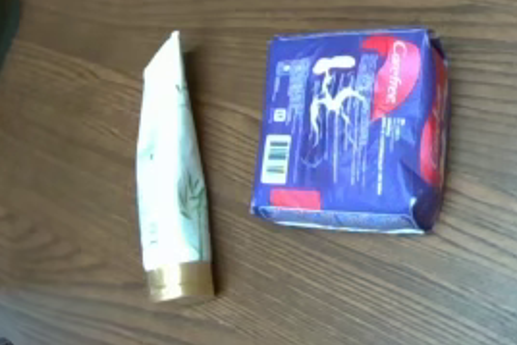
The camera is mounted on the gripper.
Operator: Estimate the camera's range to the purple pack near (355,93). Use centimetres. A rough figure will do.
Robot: 40 centimetres
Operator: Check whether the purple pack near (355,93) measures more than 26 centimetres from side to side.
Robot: no
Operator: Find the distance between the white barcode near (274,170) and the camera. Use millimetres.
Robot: 421 millimetres
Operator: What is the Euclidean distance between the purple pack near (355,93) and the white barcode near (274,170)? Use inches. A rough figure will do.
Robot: 3 inches
